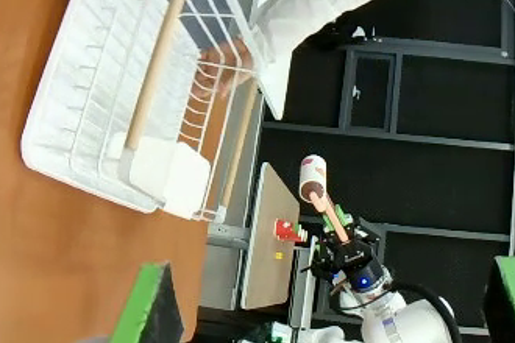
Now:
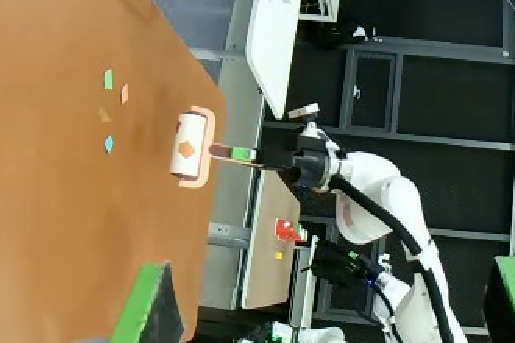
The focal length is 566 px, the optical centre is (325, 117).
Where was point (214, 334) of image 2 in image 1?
[214, 334]
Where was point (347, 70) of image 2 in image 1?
[346, 71]
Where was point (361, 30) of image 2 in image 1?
[360, 30]
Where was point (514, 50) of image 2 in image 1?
[513, 50]
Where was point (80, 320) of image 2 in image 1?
[79, 321]
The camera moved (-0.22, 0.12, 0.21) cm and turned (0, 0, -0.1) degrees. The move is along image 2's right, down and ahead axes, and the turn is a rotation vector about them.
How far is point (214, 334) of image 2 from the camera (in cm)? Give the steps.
In image 1: (214, 334)
Lens distortion: too large to triangulate
Depth ~ 178.6 cm
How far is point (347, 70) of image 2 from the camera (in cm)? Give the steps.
In image 1: (346, 71)
Lens distortion: small
Corrected for the turn = (346, 71) rotated by (0, 0, 0.1) degrees = (346, 71)
Shift in x = 346 - 347 = -1 px, too small to triangulate
Depth ~ 362.1 cm
